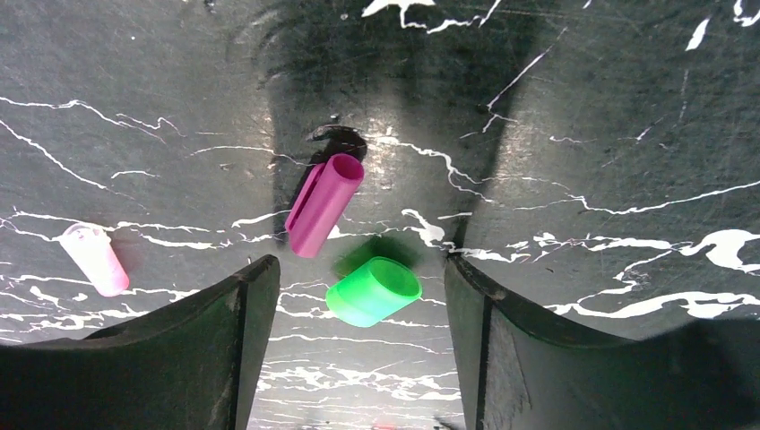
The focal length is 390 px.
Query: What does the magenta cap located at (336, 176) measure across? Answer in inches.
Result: about 0.6 inches
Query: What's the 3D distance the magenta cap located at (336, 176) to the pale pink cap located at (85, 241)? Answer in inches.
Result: about 4.3 inches
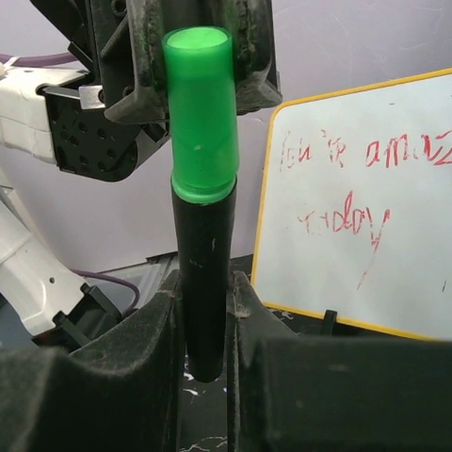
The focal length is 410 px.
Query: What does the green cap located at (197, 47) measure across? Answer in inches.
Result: about 0.5 inches
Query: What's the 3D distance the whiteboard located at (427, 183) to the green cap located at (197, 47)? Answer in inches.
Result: about 15.8 inches
